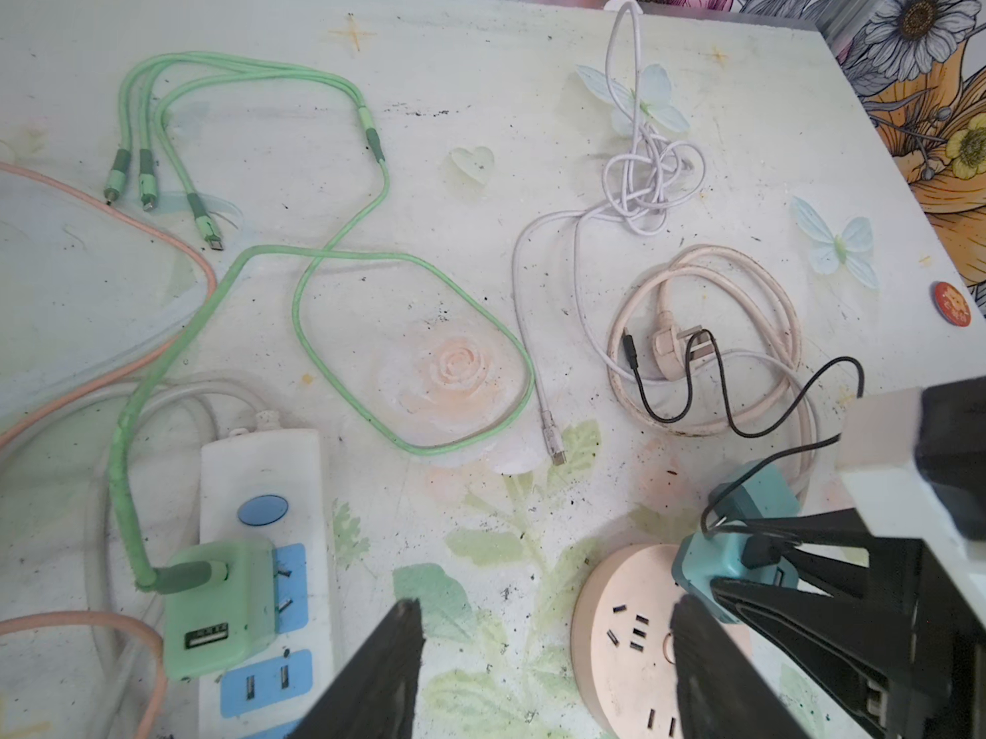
### To shove the green adapter toward the middle of the image, which side of it do you press on, right or left?
left

### To tow the white power strip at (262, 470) toward the nearer side edge of the picture, do you pull it left?
yes

### Viewed upside down, would the green adapter look lower in the photo than the white power strip?
no

### If the white power strip gets towed away from the middle of the image, which side goes first, right or left?
left

### If this image were split down the middle into two tiles, which tile would lack the green adapter, right or left?
right

